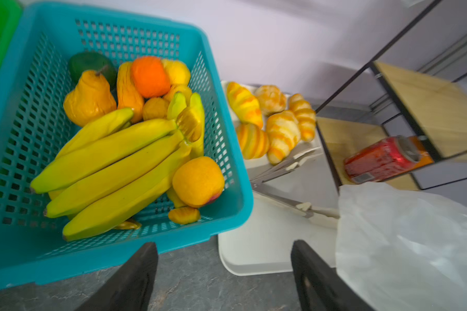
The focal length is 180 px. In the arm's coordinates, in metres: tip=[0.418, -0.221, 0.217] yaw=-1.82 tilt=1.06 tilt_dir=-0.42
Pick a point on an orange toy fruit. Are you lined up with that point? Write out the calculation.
Orange toy fruit: at (151, 77)
Where the gripper would land, going straight down: (179, 266)
Gap right in the picture ≈ -0.084 m
Gap up in the picture ≈ 0.249 m
Picture right, in the arm's axes = (cos(yaw), sin(yaw)) = (cos(-1.82), sin(-1.82)) = (-0.247, -0.969)
Picture up, in the arm's axes = (-sin(yaw), cos(yaw)) = (0.969, -0.247)
Move = gap right * picture right + gap up * picture up = -0.084 * (-0.247, -0.969) + 0.249 * (0.969, -0.247) = (0.262, 0.020) m
Target = tip + move = (0.418, -0.221) + (0.262, 0.020) = (0.680, -0.201) m
Length of the move = sqrt(0.262^2 + 0.020^2) = 0.263 m
Lined up (within 0.02 m)? 0.263 >= 0.02, so no
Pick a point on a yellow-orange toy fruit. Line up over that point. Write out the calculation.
Yellow-orange toy fruit: at (197, 182)
Where the gripper would land, going straight down: (179, 266)
Gap right in the picture ≈ 0.003 m
Gap up in the picture ≈ 0.080 m
Picture right, in the arm's axes = (cos(yaw), sin(yaw)) = (cos(-1.82), sin(-1.82)) = (-0.247, -0.969)
Picture up, in the arm's axes = (-sin(yaw), cos(yaw)) = (0.969, -0.247)
Move = gap right * picture right + gap up * picture up = 0.003 * (-0.247, -0.969) + 0.080 * (0.969, -0.247) = (0.077, -0.023) m
Target = tip + move = (0.418, -0.221) + (0.077, -0.023) = (0.495, -0.244) m
Length of the move = sqrt(0.077^2 + (-0.023)^2) = 0.080 m
Already lined up (within 0.02 m)? 0.080 >= 0.02, so no
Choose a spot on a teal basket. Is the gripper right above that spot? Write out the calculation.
Teal basket: at (49, 261)
Where the gripper would land, going straight down: (179, 266)
Gap right in the picture ≈ -0.114 m
Gap up in the picture ≈ 0.000 m
Picture right, in the arm's axes = (cos(yaw), sin(yaw)) = (cos(-1.82), sin(-1.82)) = (-0.247, -0.969)
Picture up, in the arm's axes = (-sin(yaw), cos(yaw)) = (0.969, -0.247)
Move = gap right * picture right + gap up * picture up = -0.114 * (-0.247, -0.969) + 0.000 * (0.969, -0.247) = (0.028, 0.110) m
Target = tip + move = (0.418, -0.221) + (0.028, 0.110) = (0.446, -0.111) m
Length of the move = sqrt(0.028^2 + 0.110^2) = 0.114 m
Lined up (within 0.02 m)? 0.114 >= 0.02, so no
